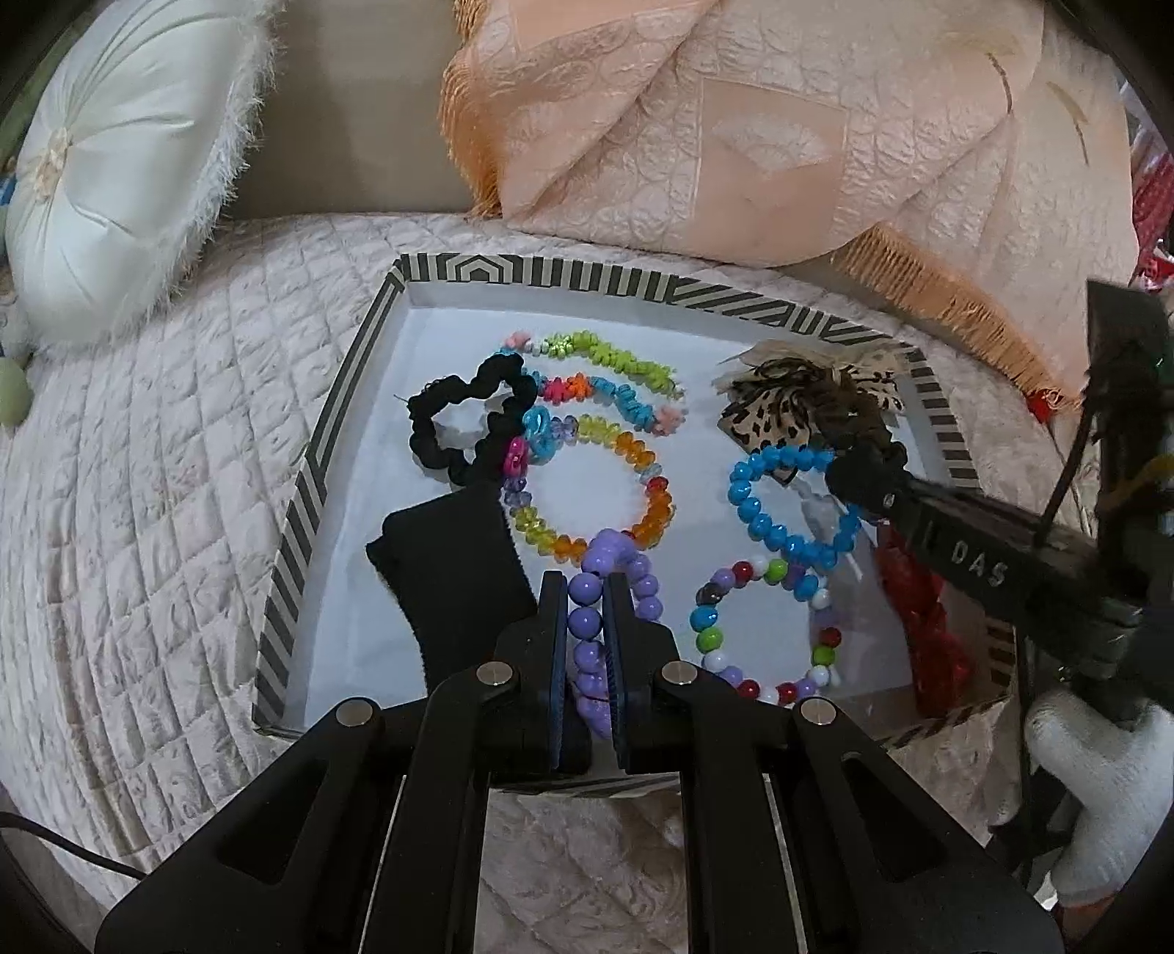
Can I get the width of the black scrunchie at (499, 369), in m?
0.061 meters.
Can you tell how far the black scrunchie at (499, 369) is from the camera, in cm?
19.2 centimeters.
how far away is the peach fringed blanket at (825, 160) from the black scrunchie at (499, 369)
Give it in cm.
27.6 centimeters.
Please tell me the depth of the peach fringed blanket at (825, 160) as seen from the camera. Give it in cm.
22.5 centimeters.
